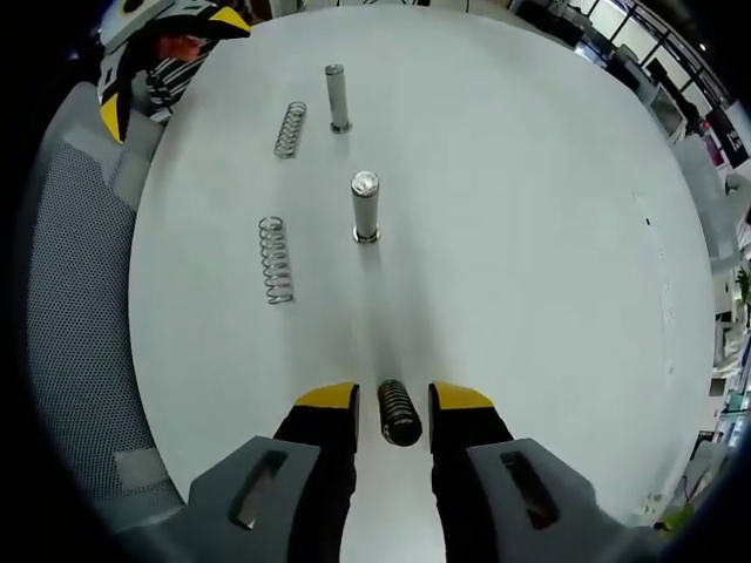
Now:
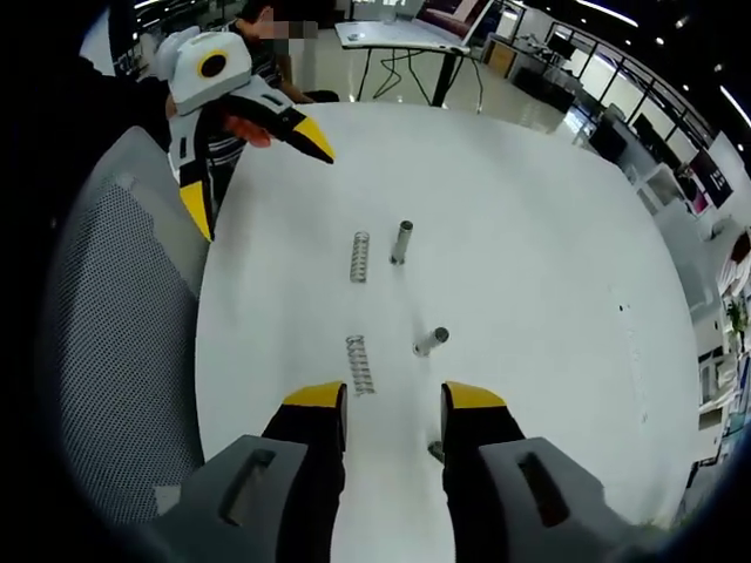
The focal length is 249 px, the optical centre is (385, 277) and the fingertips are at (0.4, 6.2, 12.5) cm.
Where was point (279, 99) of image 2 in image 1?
[200, 4]
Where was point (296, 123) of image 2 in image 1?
[212, 14]
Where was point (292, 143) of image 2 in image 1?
[220, 37]
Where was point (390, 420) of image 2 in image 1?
[316, 331]
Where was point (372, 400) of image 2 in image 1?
[291, 309]
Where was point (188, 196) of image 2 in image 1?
[107, 112]
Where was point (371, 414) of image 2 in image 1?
[290, 327]
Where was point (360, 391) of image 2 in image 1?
[274, 300]
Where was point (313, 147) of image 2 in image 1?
[231, 28]
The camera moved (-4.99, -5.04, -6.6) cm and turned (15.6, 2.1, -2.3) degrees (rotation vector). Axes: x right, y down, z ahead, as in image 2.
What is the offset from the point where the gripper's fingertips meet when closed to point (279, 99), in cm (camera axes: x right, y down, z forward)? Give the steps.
Same point in image 1: (200, 4)
Lens distortion: too large to triangulate
Depth ≈ 16.9 cm
Right of the camera ≈ -9.6 cm
Down from the camera ≈ -16.4 cm
From the fingertips = (right, down, depth) - fingertips = (-9.6, -16.4, 16.9) - (0.4, 6.2, 12.5) = (-10.0, -22.6, 4.4) cm
Would closing now pinch that exact spot? no
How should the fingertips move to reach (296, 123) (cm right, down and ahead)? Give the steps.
Same point in image 1: (212, 14)
Lens distortion: too large to triangulate
Depth ≈ 17.4 cm
Right of the camera ≈ -7.6 cm
Down from the camera ≈ -13.2 cm
From the fingertips = (right, down, depth) - fingertips = (-7.6, -13.2, 17.4) - (0.4, 6.2, 12.5) = (-8.0, -19.4, 4.9) cm
Would closing now pinch that exact spot? no
